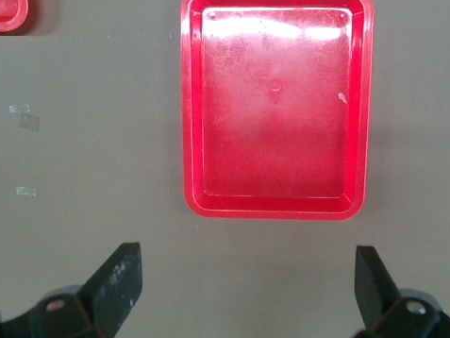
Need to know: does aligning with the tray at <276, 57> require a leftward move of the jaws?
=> nope
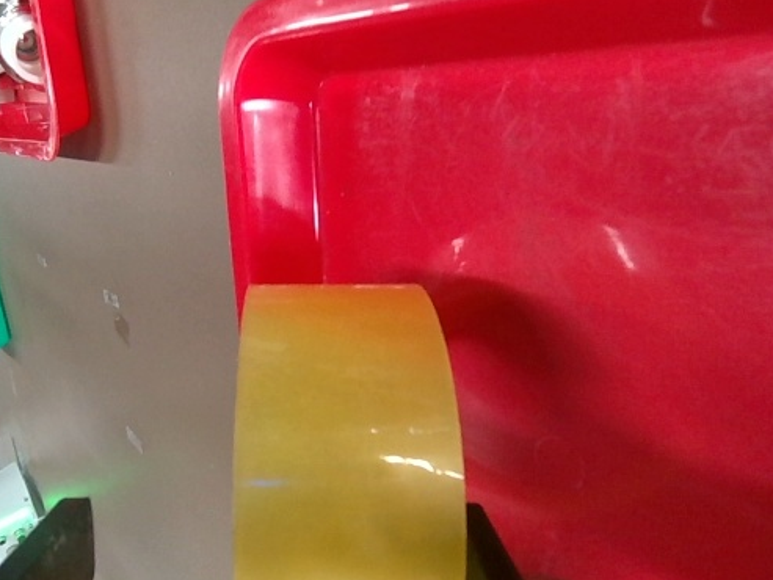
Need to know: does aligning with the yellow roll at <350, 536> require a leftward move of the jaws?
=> nope
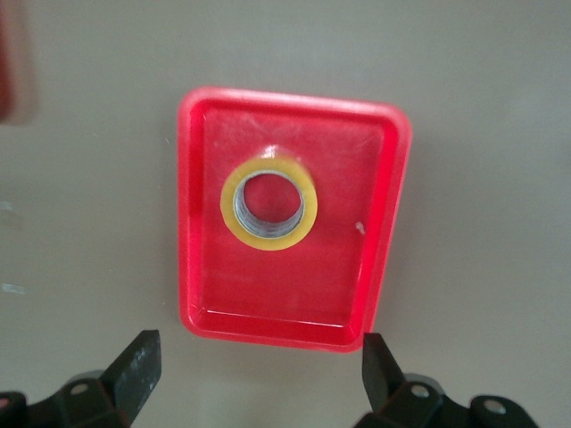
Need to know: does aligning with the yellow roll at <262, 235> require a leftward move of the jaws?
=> yep
